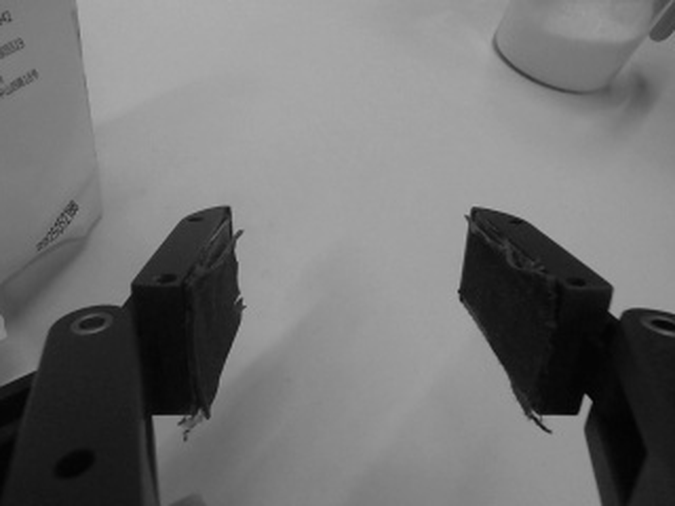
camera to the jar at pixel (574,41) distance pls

The range from the camera to the jar at pixel (574,41) is 0.260 m.

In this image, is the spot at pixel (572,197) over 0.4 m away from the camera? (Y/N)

N

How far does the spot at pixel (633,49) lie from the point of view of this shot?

Seen from the camera, the spot at pixel (633,49) lies at a depth of 0.269 m.

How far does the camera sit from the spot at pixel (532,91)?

The range from the camera to the spot at pixel (532,91) is 0.277 m.

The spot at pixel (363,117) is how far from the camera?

From the look of it, the spot at pixel (363,117) is 0.227 m from the camera.

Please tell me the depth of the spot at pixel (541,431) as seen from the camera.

The picture puts the spot at pixel (541,431) at a depth of 0.146 m.

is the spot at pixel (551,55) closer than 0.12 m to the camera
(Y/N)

N

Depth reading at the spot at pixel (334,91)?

In camera coordinates, the spot at pixel (334,91) has a depth of 0.235 m.

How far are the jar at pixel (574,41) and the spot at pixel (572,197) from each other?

Straight-line distance, the jar at pixel (574,41) to the spot at pixel (572,197): 0.101 m.

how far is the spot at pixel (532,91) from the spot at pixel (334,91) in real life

Taking depth into account, the spot at pixel (334,91) and the spot at pixel (532,91) are 0.126 m apart.

